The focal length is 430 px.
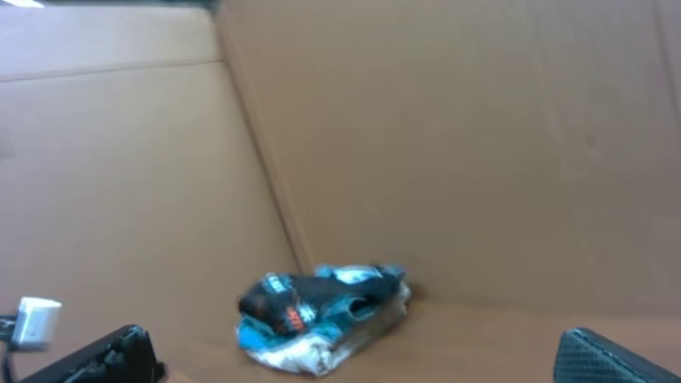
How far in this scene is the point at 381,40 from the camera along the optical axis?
2.455ft

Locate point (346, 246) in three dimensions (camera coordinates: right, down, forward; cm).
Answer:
(1.4, 12.3, 97.5)

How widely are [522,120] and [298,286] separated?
52.3 centimetres

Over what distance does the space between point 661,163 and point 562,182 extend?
0.389ft

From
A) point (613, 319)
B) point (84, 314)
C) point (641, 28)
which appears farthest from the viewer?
point (84, 314)

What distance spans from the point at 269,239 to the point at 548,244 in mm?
736

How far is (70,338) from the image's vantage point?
2.986 feet

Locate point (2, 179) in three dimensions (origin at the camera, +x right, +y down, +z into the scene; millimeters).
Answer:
(-671, -24, 873)

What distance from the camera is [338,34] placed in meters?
0.816

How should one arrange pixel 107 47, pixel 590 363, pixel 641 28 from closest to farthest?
pixel 590 363
pixel 641 28
pixel 107 47

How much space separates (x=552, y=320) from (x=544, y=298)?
0.040 m

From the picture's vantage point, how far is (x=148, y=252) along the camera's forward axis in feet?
3.312

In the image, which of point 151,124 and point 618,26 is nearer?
point 618,26

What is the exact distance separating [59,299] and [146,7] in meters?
0.696

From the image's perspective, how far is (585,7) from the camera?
0.516 m

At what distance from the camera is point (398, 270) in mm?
817

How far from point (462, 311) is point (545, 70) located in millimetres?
420

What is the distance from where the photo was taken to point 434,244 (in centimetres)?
79.2

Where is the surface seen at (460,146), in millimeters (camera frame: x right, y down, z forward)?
(194, -73, 694)

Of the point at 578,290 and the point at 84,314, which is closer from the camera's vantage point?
the point at 578,290

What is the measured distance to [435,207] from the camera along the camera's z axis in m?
0.765

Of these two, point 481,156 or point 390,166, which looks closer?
point 481,156

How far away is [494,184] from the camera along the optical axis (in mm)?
670
